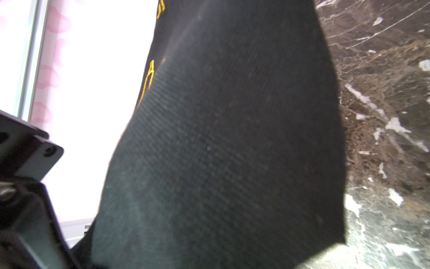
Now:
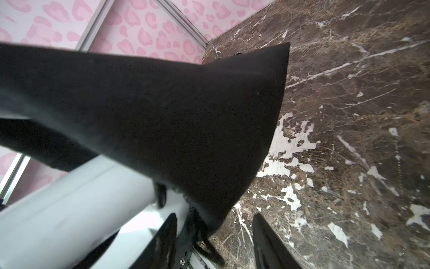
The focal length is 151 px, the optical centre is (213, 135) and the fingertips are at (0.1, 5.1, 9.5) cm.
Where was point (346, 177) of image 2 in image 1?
[357, 136]
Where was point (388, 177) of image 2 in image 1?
[414, 129]
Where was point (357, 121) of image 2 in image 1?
[373, 61]
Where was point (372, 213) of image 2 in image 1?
[390, 176]
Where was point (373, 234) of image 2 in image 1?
[392, 200]
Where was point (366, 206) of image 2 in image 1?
[383, 168]
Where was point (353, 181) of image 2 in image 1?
[367, 140]
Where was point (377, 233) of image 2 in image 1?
[396, 199]
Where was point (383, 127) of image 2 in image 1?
[410, 62]
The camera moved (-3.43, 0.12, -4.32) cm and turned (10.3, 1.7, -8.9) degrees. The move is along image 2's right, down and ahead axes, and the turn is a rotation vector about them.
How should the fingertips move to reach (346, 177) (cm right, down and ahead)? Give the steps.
Same point in image 1: (357, 136)
Lens distortion: small
With the camera's turn undone = (357, 136) rotated by (-10.3, -1.7, 8.9) degrees = (349, 185)
Shift in y = 185 - 177 = 8 px, too small to triangulate
Depth ≈ 21.8 cm
Right of the camera ≈ 19.3 cm
Down from the camera ≈ 5.8 cm
Offset = (right, down, depth) - fingertips = (19.3, 5.8, 21.8) - (0.1, 5.1, 9.5) = (19.2, 0.7, 12.3) cm
Between the fingers? no
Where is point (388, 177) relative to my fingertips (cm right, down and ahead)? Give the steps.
Same point in image 1: (414, 129)
Lens distortion: small
With the camera's turn undone = (414, 129) rotated by (-10.3, -1.7, 8.9) degrees = (404, 187)
Shift in x = 404 - 388 = 16 px
Pixels from centre = 404 - 213 = 191 px
Depth = (focal length × move right - pixels from centre × move ahead) / shift = (151 × (-3.43) - 191 × (-4.32)) / 16 = (-517.93 - (-825.12)) / 16 = 307.19 / 16 = 19.2 cm
Right of the camera ≈ 22.3 cm
Down from the camera ≈ 5.0 cm
Offset = (right, down, depth) - fingertips = (22.3, 5.0, 19.2) - (0.1, 5.1, 9.5) = (22.2, -0.1, 9.7) cm
Between the fingers? no
